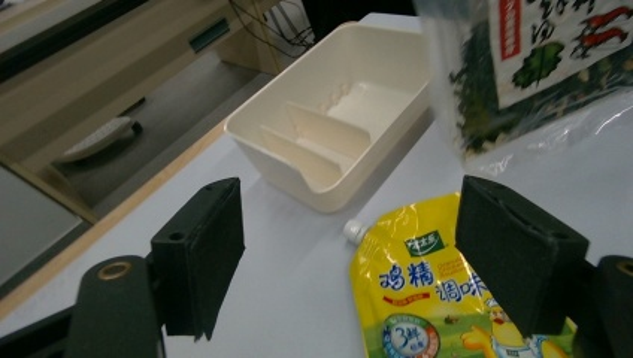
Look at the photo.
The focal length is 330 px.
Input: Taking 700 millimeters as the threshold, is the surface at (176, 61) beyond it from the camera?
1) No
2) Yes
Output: 2
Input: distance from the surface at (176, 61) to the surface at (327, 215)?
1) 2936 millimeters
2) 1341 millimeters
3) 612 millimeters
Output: 2
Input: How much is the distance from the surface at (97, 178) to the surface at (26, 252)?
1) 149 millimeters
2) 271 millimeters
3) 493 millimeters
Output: 3
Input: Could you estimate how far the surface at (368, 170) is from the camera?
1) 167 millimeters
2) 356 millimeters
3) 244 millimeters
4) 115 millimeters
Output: 2
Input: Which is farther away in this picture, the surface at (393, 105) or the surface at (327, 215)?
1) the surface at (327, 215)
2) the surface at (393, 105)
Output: 2
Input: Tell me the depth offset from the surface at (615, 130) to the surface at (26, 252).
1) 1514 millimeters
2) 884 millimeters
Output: 2
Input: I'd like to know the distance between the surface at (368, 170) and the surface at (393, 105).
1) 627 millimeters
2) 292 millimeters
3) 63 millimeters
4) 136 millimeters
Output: 4
